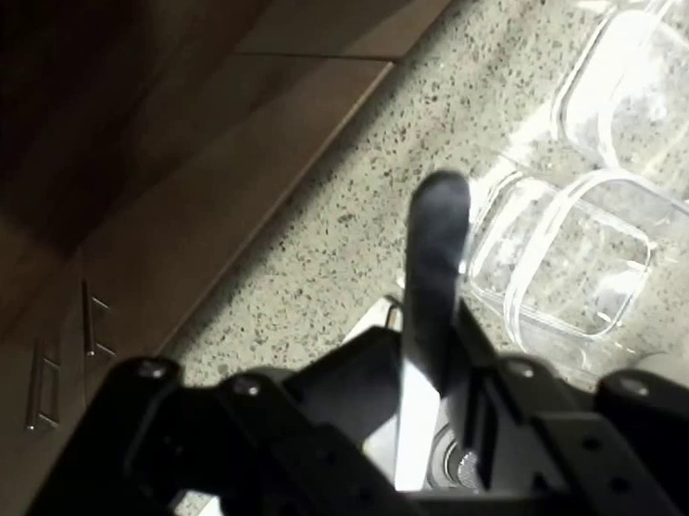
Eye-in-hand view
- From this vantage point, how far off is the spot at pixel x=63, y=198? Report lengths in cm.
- The spot at pixel x=63, y=198 has a depth from the camera of 115.4 centimeters.
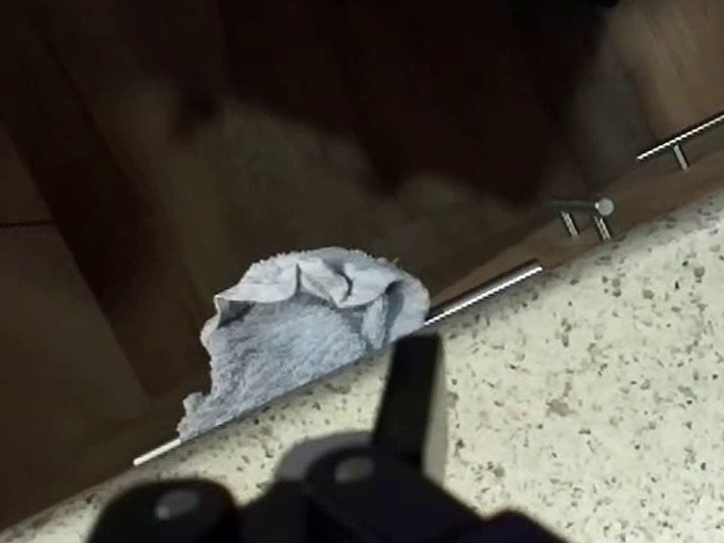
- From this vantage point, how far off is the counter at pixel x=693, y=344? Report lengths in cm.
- The counter at pixel x=693, y=344 has a depth from the camera of 38.2 centimeters.
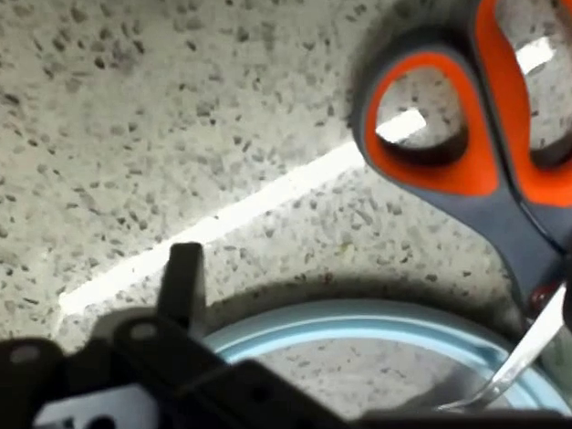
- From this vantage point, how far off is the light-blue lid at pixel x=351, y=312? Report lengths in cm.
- The light-blue lid at pixel x=351, y=312 has a depth from the camera of 22.5 centimeters.
